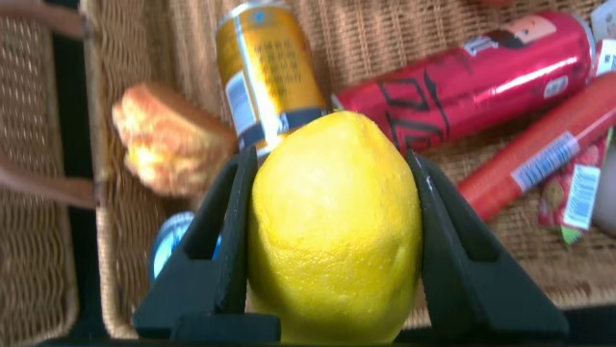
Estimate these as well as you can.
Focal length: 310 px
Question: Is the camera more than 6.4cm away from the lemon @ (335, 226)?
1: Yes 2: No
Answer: 1

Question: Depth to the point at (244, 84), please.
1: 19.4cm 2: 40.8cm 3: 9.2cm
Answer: 1

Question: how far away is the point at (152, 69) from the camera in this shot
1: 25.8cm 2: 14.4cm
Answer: 1

